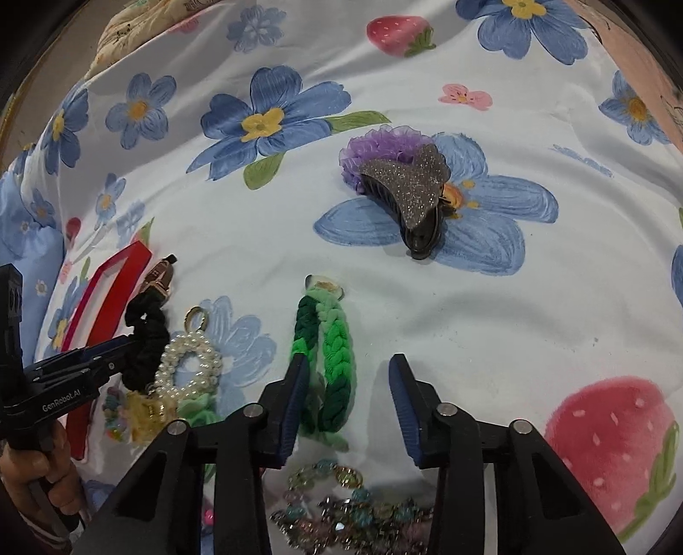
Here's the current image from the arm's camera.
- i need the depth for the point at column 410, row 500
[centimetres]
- 8.2 cm
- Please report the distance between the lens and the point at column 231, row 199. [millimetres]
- 255 mm
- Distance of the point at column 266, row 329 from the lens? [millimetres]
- 154 mm
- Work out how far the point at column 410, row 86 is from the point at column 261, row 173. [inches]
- 10.3 in
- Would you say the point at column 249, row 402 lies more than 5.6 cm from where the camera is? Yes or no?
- Yes
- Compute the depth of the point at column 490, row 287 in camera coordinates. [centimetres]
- 12.5 cm
